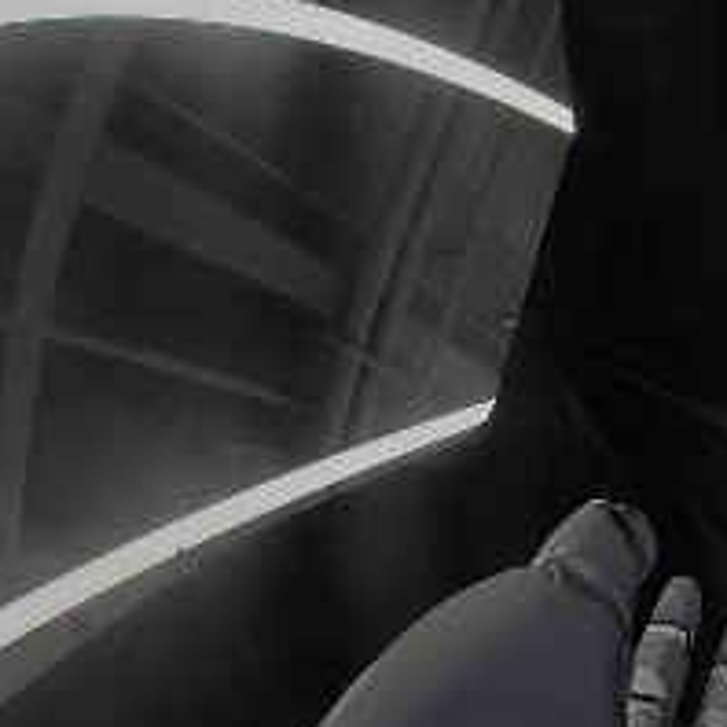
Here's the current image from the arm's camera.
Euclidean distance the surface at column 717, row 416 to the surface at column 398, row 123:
2.18m
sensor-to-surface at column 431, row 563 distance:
1.09m
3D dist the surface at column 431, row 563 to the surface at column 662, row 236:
0.94m
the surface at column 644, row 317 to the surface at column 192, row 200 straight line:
1.69m
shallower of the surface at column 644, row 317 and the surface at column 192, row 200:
The surface at column 644, row 317
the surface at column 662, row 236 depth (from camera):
1.23m
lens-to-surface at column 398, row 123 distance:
2.71m
